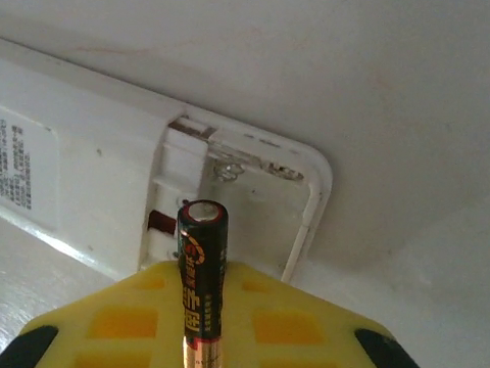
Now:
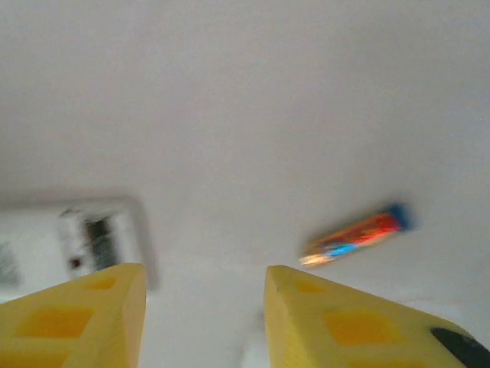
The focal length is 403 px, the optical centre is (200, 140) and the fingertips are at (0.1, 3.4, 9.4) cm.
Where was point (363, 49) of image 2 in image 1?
out of view
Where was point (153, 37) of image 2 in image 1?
out of view
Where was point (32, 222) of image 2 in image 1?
[90, 114]
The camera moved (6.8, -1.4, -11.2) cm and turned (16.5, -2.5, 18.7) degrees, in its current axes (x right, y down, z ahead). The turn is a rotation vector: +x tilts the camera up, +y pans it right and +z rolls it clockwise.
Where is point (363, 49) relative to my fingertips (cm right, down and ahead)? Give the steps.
Match in image 1: out of view, so can't triangulate
Estimated depth ~ 14.4 cm
Right of the camera = (x - centre x) * depth / focal length = (363 - 200) * 14.4 / 403 = 5.8 cm
Down from the camera = (y - centre y) * depth / focal length = (49 - 140) * 14.4 / 403 = -3.3 cm
From the fingertips = (right, down, depth) - fingertips = (5.8, -3.3, 14.4) - (0.1, 3.4, 9.4) = (5.7, -6.7, 5.0) cm
Between the fingers? no
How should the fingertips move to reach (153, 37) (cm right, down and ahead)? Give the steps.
Match in image 1: out of view, so can't triangulate
Estimated depth ~ 17.4 cm
Right of the camera = (x - centre x) * depth / focal length = (153 - 200) * 17.4 / 403 = -2.0 cm
Down from the camera = (y - centre y) * depth / focal length = (37 - 140) * 17.4 / 403 = -4.4 cm
From the fingertips = (right, down, depth) - fingertips = (-2.0, -4.4, 17.4) - (0.1, 3.4, 9.4) = (-2.1, -7.8, 8.0) cm
Between the fingers? no
